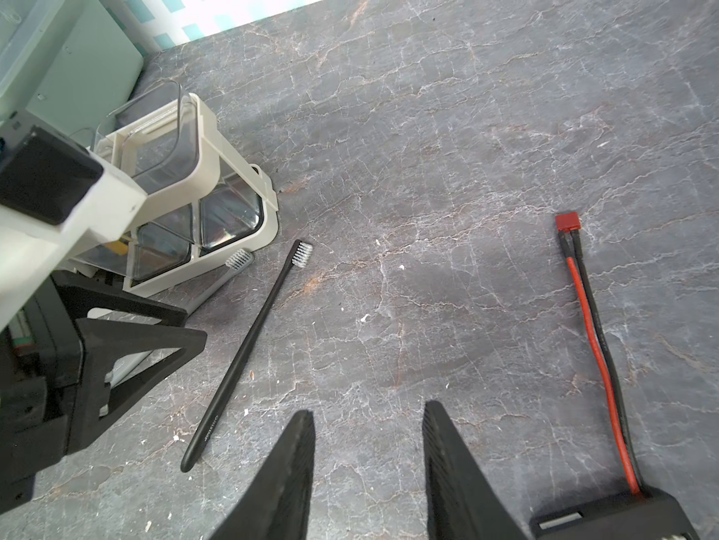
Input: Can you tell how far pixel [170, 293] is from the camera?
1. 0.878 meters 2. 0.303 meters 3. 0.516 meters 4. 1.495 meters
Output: 2.
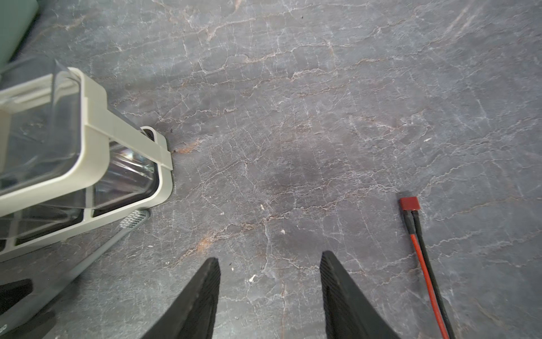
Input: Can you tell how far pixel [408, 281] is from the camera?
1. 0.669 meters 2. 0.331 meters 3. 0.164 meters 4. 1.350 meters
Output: 3.
